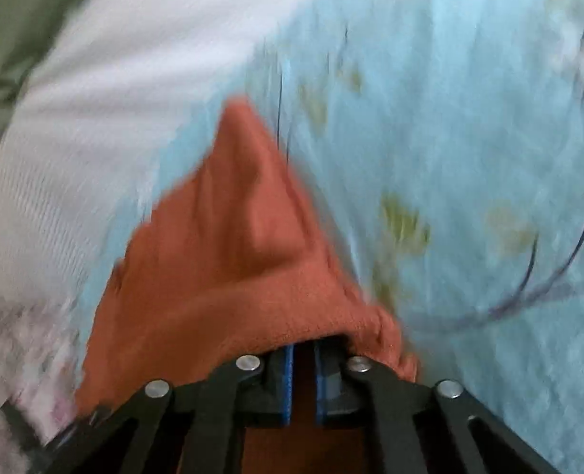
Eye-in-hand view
estimated depth of point (455, 189): 0.11 m
point (533, 190) range from camera: 0.08 m
closer: point (279, 73) or point (58, 273): point (279, 73)
point (468, 68) camera distance: 0.11 m
farther of point (146, 20) and point (345, 184): point (146, 20)
point (468, 68)–point (146, 20) distance: 0.37 m
distance from point (58, 273) to point (533, 190): 0.74 m
